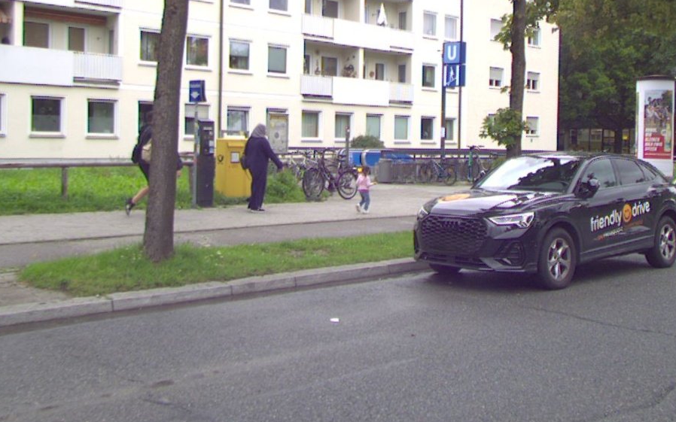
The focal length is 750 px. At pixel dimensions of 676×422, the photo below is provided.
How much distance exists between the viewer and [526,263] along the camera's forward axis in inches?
322

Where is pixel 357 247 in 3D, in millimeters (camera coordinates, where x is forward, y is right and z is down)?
(10708, 268, 488)

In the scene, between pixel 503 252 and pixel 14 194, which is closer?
pixel 503 252

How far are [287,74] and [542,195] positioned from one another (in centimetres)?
2816

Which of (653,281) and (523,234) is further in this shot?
(653,281)

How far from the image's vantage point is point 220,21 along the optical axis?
32766mm

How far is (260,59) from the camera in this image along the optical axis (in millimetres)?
34387

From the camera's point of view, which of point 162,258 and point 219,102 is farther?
point 219,102

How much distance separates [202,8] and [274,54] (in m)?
4.46

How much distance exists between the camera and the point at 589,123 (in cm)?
6023

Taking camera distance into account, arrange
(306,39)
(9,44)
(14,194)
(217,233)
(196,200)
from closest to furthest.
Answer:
(217,233)
(14,194)
(196,200)
(9,44)
(306,39)

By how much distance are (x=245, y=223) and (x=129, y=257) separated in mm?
4103

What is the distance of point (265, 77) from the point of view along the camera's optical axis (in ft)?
114

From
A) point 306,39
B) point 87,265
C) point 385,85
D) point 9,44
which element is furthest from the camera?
point 385,85

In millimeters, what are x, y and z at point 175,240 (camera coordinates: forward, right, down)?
(10701, -2319, 393)

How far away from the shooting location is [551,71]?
167 feet

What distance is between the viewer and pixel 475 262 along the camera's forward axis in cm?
850

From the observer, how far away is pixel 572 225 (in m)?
8.86

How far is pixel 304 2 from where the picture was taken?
41.7 m

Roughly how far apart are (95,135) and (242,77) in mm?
7495

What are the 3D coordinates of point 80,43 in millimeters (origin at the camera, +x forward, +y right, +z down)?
(29972, -10498, -6581)

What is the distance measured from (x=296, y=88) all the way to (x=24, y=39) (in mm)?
12895

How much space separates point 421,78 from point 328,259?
33.7 metres
